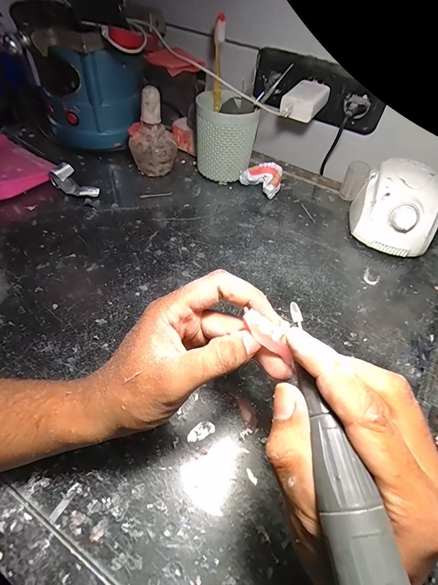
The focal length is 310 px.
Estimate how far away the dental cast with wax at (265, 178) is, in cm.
50.2
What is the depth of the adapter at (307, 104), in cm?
47.6
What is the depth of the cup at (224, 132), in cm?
49.1
